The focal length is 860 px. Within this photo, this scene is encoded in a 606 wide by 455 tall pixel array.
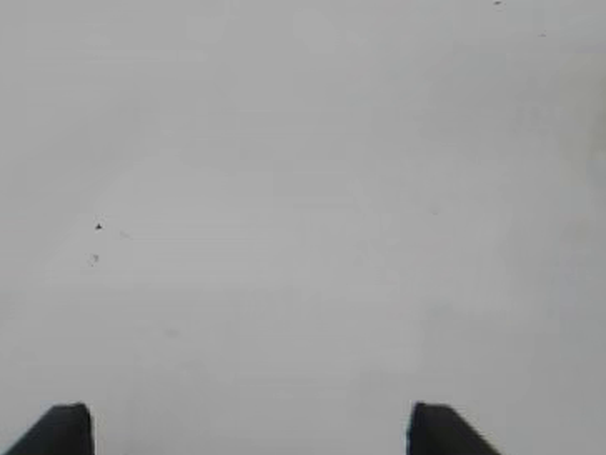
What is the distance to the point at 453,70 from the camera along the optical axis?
512 mm

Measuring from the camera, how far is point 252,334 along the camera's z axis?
1.283 feet

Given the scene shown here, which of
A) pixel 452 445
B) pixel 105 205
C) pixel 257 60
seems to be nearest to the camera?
pixel 452 445

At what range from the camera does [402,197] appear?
44.8 centimetres

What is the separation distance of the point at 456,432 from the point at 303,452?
255mm

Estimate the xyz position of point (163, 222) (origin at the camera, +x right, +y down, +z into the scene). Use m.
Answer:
(-0.070, -0.003, 0.430)

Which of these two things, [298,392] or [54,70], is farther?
[54,70]

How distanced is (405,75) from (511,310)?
16.6 cm

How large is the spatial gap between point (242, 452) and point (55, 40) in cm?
28.6

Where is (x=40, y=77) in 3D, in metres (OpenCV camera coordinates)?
(-0.151, -0.086, 0.492)

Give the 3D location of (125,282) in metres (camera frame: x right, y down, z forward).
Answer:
(-0.085, 0.026, 0.406)

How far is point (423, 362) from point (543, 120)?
0.18 m

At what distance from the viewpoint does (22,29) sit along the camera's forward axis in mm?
518

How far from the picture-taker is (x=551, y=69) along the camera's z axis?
516mm

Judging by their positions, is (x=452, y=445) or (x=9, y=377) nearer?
(x=452, y=445)

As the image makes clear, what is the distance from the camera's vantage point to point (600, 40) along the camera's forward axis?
53.4 centimetres

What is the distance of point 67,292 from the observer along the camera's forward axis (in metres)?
0.40

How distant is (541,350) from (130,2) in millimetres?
324

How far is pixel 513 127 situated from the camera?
19.05 inches

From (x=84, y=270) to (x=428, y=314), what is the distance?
16.5cm

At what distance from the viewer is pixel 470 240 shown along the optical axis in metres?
0.43

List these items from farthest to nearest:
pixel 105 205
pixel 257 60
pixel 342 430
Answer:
pixel 257 60
pixel 105 205
pixel 342 430

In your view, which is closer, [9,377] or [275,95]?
[9,377]
